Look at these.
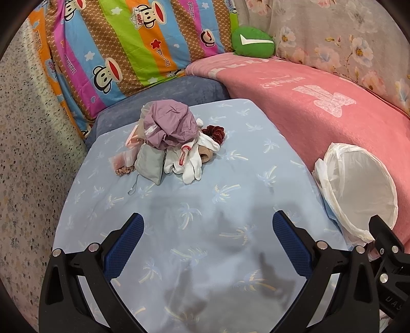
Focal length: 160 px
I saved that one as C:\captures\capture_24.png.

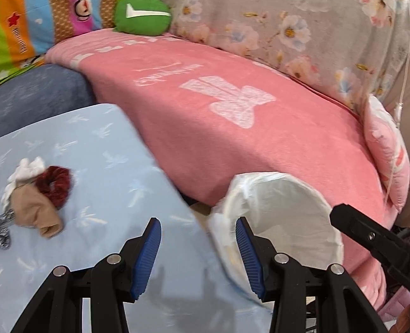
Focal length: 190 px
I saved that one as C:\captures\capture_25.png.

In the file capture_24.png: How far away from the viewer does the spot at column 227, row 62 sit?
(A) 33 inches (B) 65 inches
(A) 33 inches
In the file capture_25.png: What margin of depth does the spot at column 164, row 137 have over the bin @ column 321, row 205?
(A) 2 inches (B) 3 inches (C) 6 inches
(C) 6 inches
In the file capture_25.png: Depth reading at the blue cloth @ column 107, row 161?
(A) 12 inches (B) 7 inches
(A) 12 inches
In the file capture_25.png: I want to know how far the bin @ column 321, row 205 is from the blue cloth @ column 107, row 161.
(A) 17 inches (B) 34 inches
(A) 17 inches
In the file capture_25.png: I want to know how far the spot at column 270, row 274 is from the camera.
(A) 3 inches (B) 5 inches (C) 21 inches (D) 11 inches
(A) 3 inches
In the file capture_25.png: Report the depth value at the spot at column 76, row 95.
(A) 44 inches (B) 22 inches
(B) 22 inches
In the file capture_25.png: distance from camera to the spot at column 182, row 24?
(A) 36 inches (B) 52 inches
(A) 36 inches
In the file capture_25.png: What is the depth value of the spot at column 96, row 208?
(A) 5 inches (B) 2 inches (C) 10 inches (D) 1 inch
(C) 10 inches
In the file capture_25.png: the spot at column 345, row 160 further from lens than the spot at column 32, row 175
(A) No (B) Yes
(B) Yes
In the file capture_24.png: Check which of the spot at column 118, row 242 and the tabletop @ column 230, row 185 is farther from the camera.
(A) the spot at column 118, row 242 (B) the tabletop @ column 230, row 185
(B) the tabletop @ column 230, row 185
